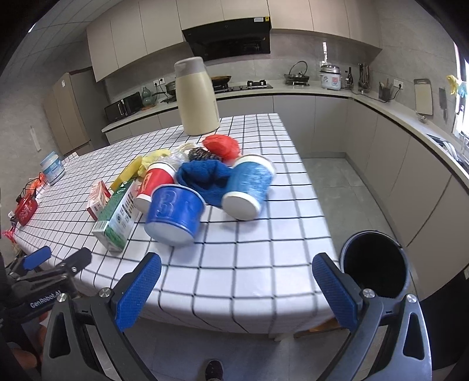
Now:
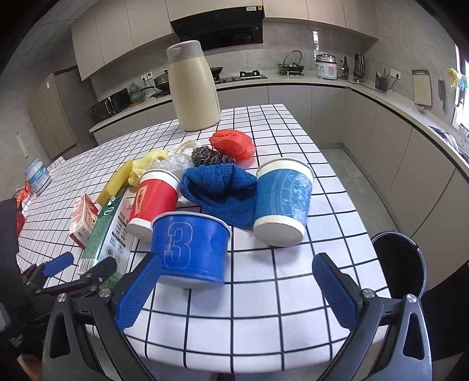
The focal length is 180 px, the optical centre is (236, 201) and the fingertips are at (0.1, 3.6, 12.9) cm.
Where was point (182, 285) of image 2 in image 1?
[168, 243]
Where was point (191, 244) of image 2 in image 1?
[174, 203]
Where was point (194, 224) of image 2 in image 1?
[178, 192]
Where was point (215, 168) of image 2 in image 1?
[203, 162]
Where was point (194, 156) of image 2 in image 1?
[190, 155]
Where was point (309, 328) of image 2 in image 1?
[257, 281]
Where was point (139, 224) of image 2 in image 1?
[143, 198]
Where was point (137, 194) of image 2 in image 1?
[143, 179]
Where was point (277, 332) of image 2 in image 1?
[230, 281]
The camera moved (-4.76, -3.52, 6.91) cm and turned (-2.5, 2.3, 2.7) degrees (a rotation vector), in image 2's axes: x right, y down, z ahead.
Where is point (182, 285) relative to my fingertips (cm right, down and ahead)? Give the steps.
Match in image 1: (168, 243)
Lens distortion: too large to triangulate
Estimated depth ≈ 15.9 cm
Right of the camera ≈ -5.3 cm
Down from the camera ≈ 8.3 cm
Offset = (right, down, depth) − fingertips = (-5.3, 8.3, 15.9) − (0.1, 3.6, 12.9) = (-5.4, 4.7, 3.0) cm
Would closing now pinch that exact spot? no
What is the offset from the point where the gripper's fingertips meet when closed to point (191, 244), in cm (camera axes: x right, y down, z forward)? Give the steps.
Match in image 1: (174, 203)
Lens distortion: small
With the camera's turn undone = (174, 203) rotated by (2.5, -2.3, -2.7) degrees = (166, 198)
Disparity in y = 198 − 244 = -46 px
Pixels from centre = 198 − 201 = -3 px
Depth = (focal length × move down − pixels from centre × move ahead) ÷ disparity = (180 × (-3.52) − (-3) × 6.91) ÷ (-46) = (-633.6 − (-20.73)) ÷ (-46) = -612.87 ÷ (-46) = 13.3 cm
Right of the camera = (x − centre x) × depth ÷ focal length = (191 − 236) × 13.3 ÷ 180 = -3.3 cm
Down from the camera = (y − centre y) × depth ÷ focal length = (244 − 201) × 13.3 ÷ 180 = 3.2 cm
Offset = (right, down, depth) − fingertips = (-3.3, 3.2, 13.3) − (0.1, 3.6, 12.9) = (-3.4, -0.4, 0.4) cm
Would closing now pinch that exact spot? maybe
